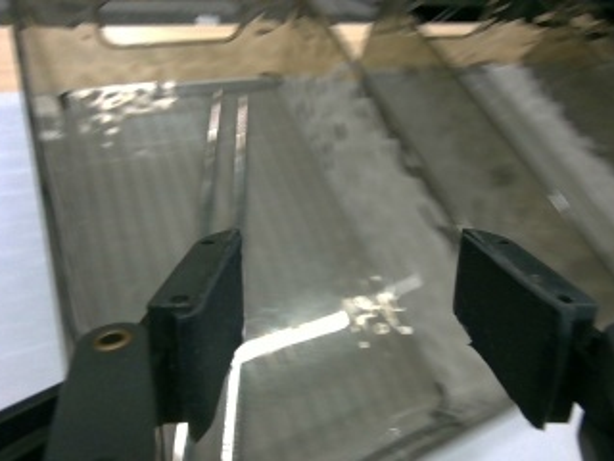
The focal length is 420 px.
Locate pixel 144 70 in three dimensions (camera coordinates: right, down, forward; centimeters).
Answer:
(-10.6, -10.5, 27.4)

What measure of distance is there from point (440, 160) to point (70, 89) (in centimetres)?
23.8

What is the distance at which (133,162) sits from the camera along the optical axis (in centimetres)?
24.7

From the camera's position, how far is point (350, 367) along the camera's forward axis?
0.21 m

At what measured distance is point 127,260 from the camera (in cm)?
21.3

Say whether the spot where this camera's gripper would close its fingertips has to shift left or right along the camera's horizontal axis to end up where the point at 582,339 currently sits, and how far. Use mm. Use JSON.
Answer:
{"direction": "right", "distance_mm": 34}

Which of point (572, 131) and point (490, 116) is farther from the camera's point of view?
point (572, 131)

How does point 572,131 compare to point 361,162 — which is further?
point 572,131

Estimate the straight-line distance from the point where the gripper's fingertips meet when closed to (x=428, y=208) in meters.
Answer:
0.09

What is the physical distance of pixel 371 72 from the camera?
0.32 meters

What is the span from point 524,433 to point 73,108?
1.041ft

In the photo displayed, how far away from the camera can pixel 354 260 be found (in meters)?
0.24

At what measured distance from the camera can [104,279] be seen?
20.6 cm

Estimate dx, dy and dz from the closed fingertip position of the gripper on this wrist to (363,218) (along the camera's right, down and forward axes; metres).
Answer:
(0.021, -0.015, 0.133)

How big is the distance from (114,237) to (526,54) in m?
0.37

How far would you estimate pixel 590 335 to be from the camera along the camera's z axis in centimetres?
6.8

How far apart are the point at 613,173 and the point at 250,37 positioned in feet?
0.96

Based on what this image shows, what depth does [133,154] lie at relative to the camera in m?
0.25

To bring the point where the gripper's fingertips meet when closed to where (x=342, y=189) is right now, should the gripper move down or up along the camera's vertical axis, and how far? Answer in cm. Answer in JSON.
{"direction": "up", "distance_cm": 3.3}

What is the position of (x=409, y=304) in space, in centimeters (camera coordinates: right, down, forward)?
(5.6, 4.0, 22.3)

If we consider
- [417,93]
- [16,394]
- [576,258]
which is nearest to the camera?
[16,394]

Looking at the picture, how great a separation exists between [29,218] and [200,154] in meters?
0.10

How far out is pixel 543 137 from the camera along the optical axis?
35.3 centimetres

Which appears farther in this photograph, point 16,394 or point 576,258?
point 576,258

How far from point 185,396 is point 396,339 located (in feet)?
0.56

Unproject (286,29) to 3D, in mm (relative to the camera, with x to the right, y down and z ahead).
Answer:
(-13, -135, 281)

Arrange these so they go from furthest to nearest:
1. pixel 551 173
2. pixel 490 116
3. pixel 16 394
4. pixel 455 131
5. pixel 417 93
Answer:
1. pixel 551 173
2. pixel 417 93
3. pixel 455 131
4. pixel 490 116
5. pixel 16 394
